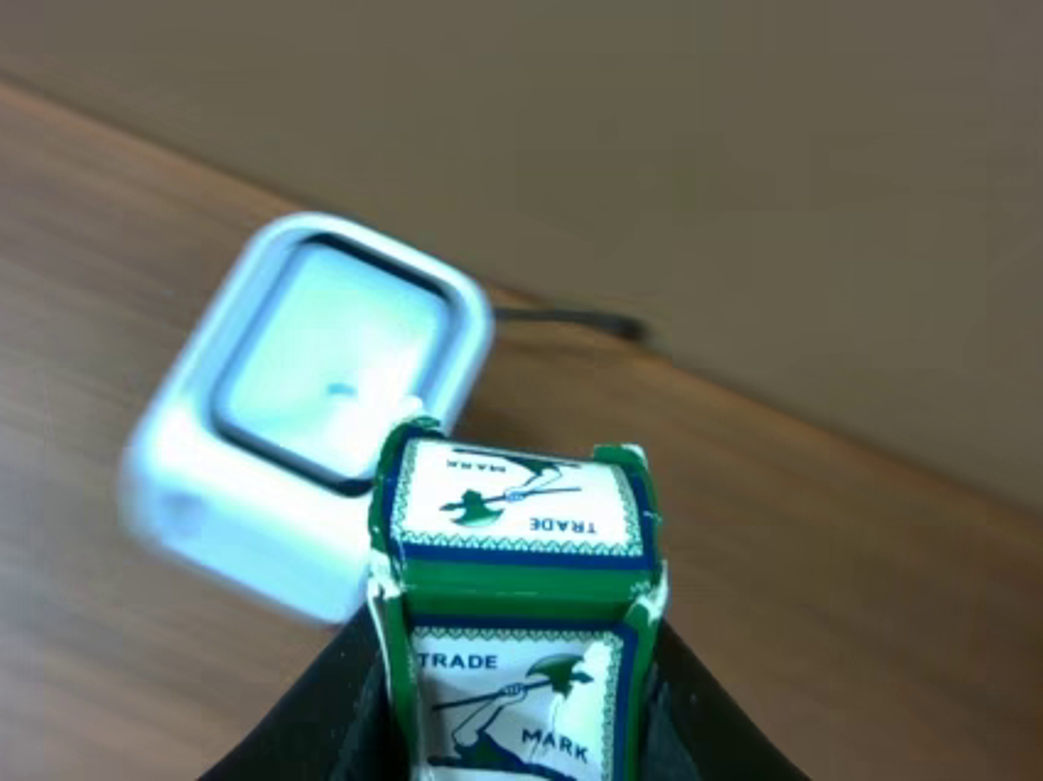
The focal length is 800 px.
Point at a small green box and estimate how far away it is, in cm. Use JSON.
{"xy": [519, 583], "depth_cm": 7.3}
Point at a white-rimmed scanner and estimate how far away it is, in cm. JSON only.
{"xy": [344, 335], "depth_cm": 28.3}
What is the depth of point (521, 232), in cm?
38.9
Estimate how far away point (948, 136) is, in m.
0.288
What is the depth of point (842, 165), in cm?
31.0
